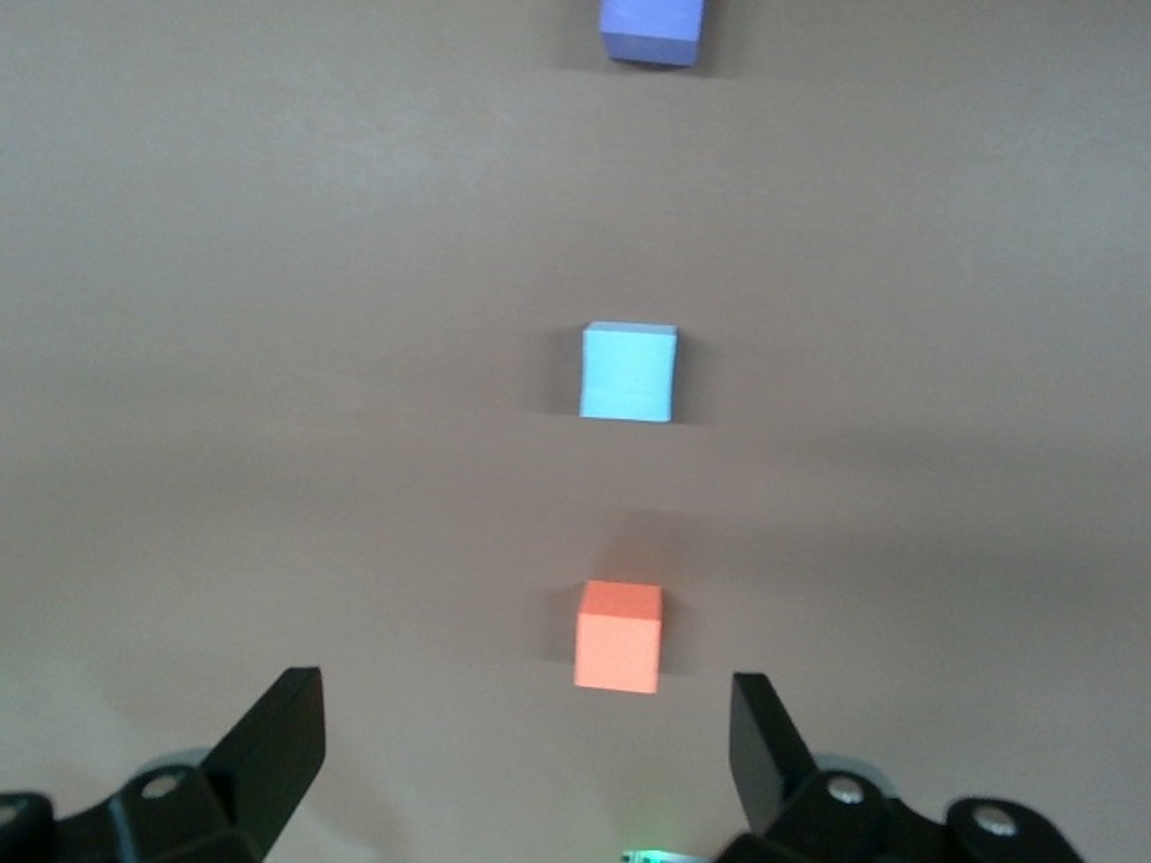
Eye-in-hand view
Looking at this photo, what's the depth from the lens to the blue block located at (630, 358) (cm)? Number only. 47.2
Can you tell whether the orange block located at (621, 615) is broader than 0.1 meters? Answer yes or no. No.
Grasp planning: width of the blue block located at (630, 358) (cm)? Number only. 6.1
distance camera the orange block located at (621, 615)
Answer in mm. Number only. 532
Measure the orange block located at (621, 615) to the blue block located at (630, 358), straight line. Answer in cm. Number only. 19.9
